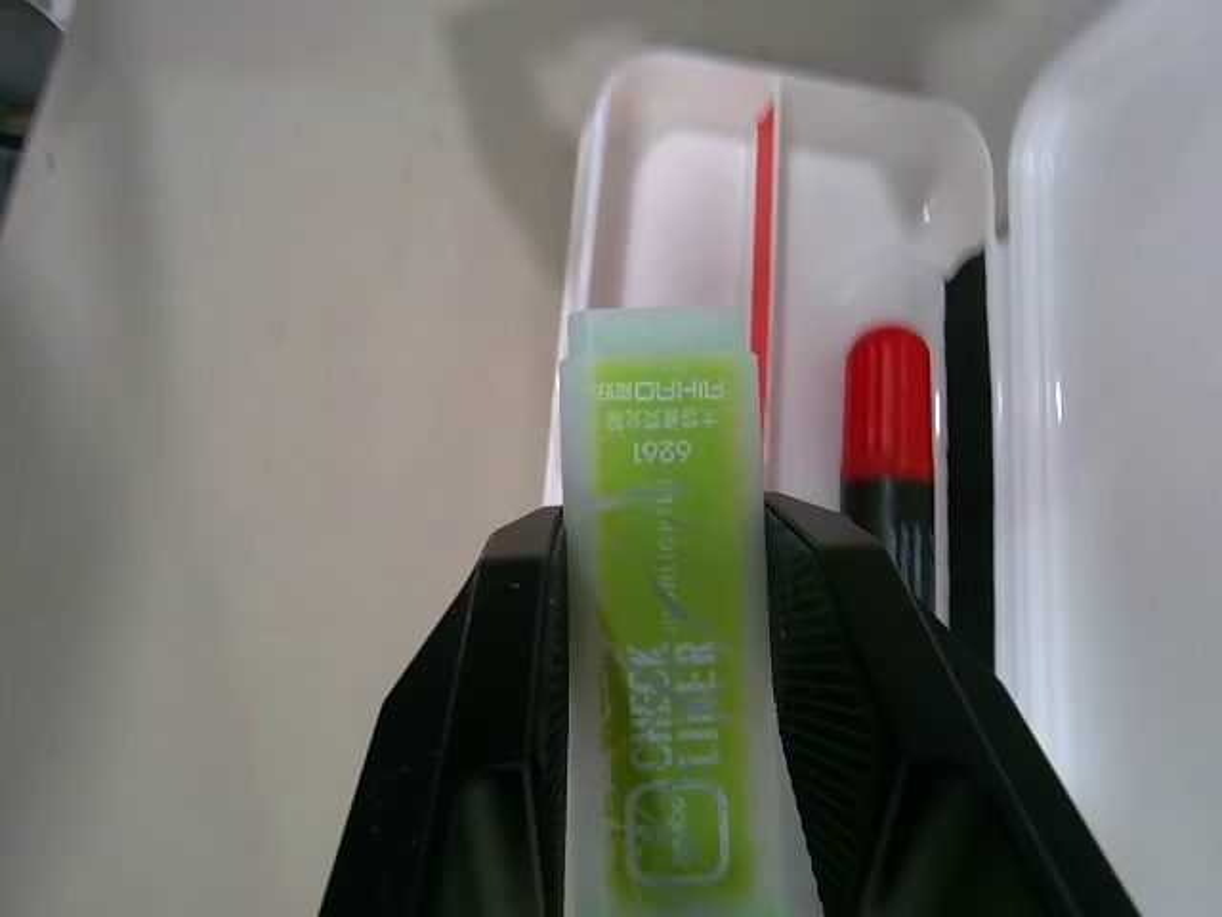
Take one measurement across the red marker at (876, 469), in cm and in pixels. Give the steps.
Real size ~ 1.8 cm
Endpoints: (842, 469), (932, 469)
Size in pixels = 932 - 842 = 90 px
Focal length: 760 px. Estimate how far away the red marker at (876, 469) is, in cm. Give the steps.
Depth = focal length * real size / size in pixels = 760 * 1.8 / 90 = 15.2 cm
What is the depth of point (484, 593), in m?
0.074
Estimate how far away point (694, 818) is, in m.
0.082
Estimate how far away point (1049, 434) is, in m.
0.167
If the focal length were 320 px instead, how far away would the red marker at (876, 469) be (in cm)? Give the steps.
Depth = focal length * real size / size in pixels = 320 * 1.8 / 90 = 6.4 cm
